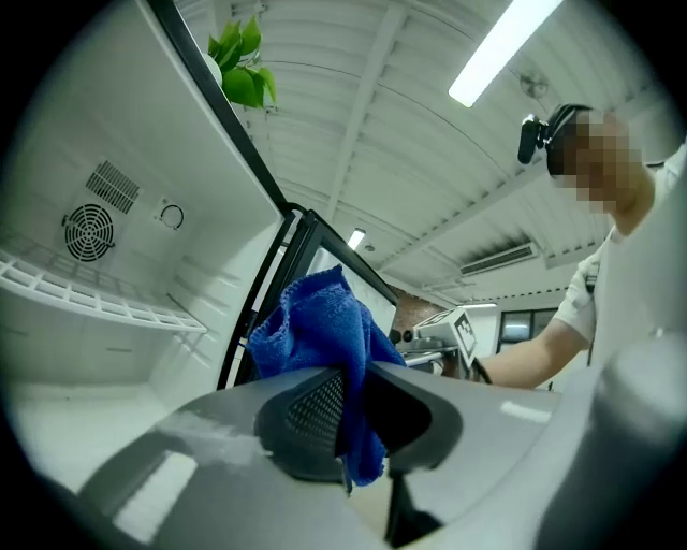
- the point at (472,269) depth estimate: 106.4 in
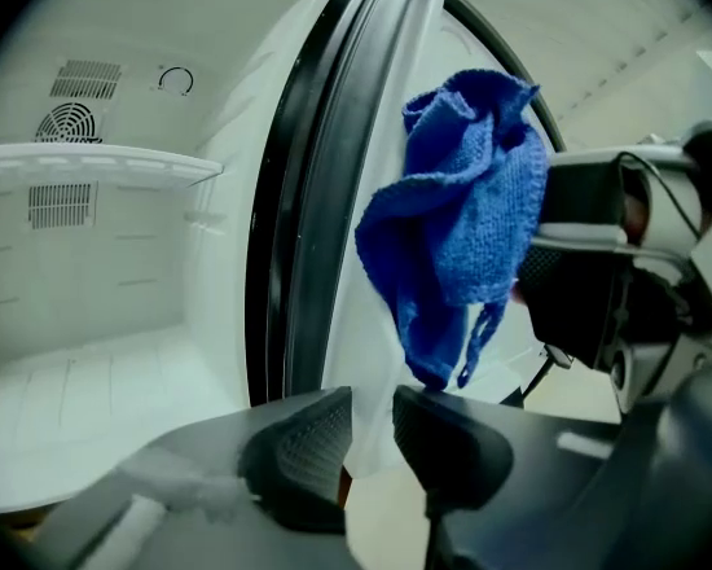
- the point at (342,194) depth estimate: 3.5 in
